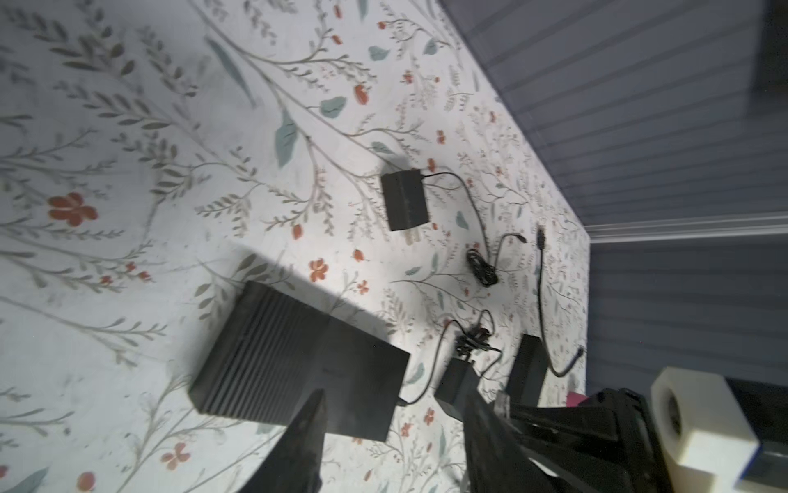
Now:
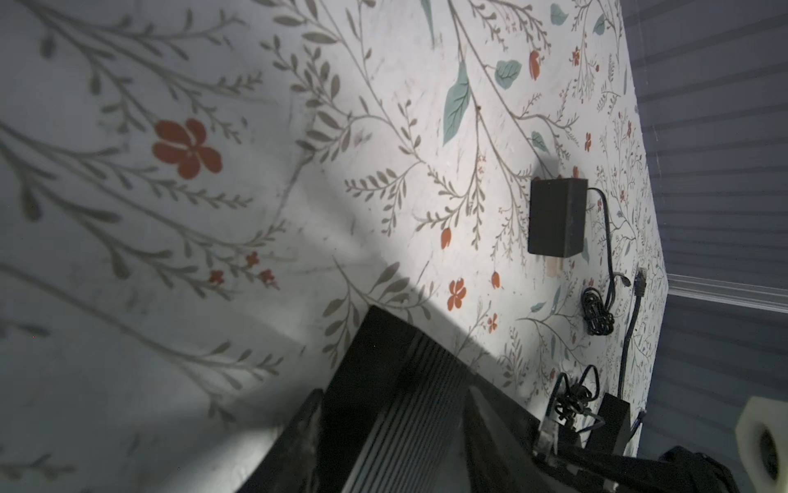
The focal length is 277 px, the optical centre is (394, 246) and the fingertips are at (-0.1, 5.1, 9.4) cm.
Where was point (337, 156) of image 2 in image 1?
[184, 194]
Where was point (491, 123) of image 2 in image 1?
[324, 145]
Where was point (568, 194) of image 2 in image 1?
[399, 183]
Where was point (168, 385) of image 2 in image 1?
[84, 346]
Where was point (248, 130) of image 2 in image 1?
[113, 190]
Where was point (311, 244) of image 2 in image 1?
[175, 251]
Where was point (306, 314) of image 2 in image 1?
[180, 296]
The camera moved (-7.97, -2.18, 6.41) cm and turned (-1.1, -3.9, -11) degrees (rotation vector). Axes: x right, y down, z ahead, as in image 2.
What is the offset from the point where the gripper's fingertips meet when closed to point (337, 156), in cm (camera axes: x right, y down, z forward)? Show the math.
Match in image 1: (184, 194)
Lens distortion: small
Corrected for the turn = (184, 194) rotated by (1.1, 3.9, 11) degrees = (225, 155)
Shift in x = 225 - 337 = -112 px
Pixels from centre = 225 - 394 = -169 px
Depth = (focal length * move right - pixels from centre * move ahead) / shift = (277 * (-7.97) - (-169) * 6.41) / (-112) = (-2207.69 - (-1083.29)) / (-112) = -1124.4 / (-112) = 10.0 cm
Right of the camera: about -2.1 cm
Down from the camera: about -3.1 cm
From the fingertips = (right, down, depth) - fingertips = (-2.1, -3.1, 10.0) - (-0.1, 5.1, 9.4) = (-2.0, -8.2, 0.6) cm
Between the fingers? no
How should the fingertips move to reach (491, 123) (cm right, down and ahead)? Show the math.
Match in image 1: (324, 145)
Lens distortion: small
Corrected for the turn = (324, 145) rotated by (1.1, 3.9, 11) degrees = (364, 131)
Shift in x = 364 - 491 = -127 px
Pixels from centre = 364 - 394 = -30 px
Depth = (focal length * move right - pixels from centre * move ahead) / shift = (277 * (-7.97) - (-30) * 6.41) / (-127) = (-2207.69 - (-192.3)) / (-127) = -2015.39 / (-127) = 15.9 cm
Right of the camera: about 5.6 cm
Down from the camera: about -6.6 cm
From the fingertips = (right, down, depth) - fingertips = (5.6, -6.6, 15.9) - (-0.1, 5.1, 9.4) = (5.7, -11.7, 6.5) cm
Between the fingers? no
